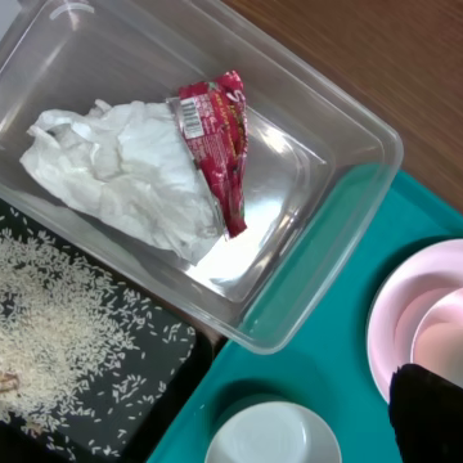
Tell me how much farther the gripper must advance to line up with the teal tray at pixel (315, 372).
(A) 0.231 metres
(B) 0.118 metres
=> A
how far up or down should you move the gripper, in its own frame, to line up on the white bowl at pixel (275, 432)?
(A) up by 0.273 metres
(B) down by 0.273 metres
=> B
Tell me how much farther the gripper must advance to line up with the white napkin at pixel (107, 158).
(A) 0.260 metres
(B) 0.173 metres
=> A
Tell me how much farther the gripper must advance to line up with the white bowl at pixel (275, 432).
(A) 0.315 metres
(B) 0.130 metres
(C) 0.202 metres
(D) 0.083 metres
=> C
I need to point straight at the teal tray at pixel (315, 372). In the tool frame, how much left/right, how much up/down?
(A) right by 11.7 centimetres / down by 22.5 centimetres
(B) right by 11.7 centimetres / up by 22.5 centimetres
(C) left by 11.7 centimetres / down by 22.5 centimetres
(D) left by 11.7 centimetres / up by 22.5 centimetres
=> A
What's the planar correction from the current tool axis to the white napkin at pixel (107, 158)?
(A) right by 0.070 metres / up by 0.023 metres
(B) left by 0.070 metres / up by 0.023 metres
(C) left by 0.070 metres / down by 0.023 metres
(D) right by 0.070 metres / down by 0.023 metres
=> C
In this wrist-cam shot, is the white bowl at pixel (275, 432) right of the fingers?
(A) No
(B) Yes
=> B
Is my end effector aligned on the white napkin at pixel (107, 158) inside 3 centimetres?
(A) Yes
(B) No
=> B
